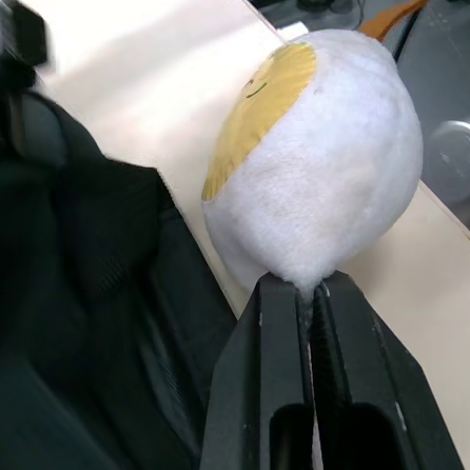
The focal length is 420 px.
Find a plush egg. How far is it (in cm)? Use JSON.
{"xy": [321, 156], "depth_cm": 8.6}
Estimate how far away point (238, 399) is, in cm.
6.1
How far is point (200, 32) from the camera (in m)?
0.243
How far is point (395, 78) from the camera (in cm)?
10.8
